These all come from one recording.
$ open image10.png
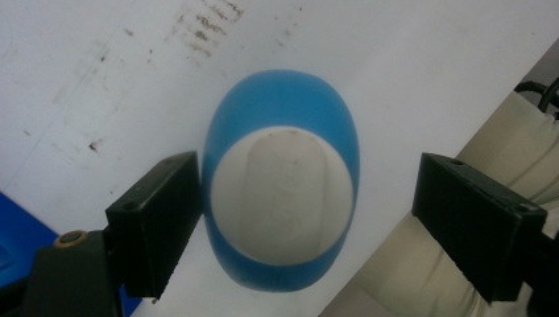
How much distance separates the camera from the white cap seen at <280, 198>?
approx. 6.2 centimeters
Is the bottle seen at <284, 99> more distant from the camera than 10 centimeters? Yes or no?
no
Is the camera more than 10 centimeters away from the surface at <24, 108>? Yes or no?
yes
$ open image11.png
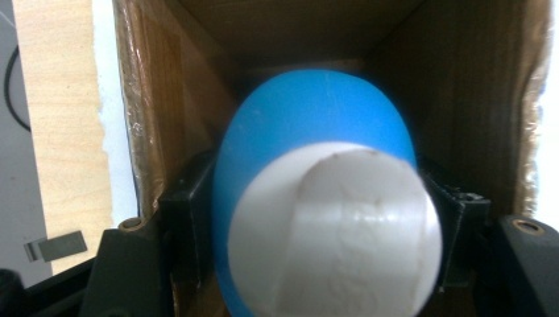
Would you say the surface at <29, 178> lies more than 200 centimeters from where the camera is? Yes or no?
no
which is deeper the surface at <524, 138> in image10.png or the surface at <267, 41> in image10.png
the surface at <524, 138> in image10.png
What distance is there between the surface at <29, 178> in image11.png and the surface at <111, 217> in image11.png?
approx. 98.7 centimeters
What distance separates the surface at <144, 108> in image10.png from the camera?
approx. 24.6 centimeters
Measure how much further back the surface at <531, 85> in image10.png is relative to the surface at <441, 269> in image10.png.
approx. 38.6 centimeters
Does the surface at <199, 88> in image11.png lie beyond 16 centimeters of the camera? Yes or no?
no
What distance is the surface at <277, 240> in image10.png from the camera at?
approx. 6.4 centimeters
